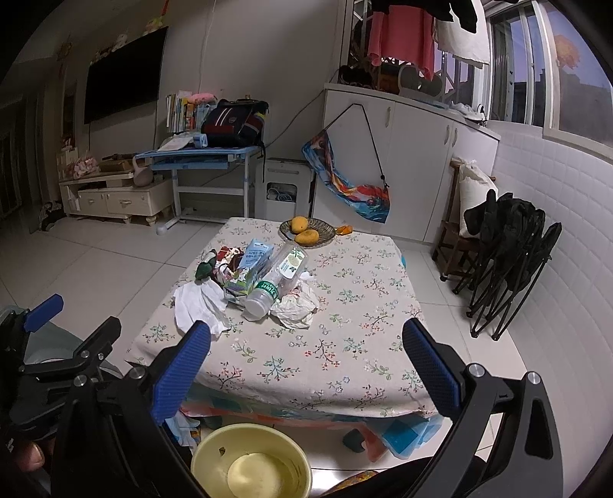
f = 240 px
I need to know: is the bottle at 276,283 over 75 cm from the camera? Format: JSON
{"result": false}
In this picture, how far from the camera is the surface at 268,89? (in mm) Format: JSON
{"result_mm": 1269}
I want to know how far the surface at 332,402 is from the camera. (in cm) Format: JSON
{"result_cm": 27.3}
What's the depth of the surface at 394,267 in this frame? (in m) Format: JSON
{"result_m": 0.535}
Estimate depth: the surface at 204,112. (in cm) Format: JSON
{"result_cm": 127.9}
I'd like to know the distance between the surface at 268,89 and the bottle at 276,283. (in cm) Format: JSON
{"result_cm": 148.2}
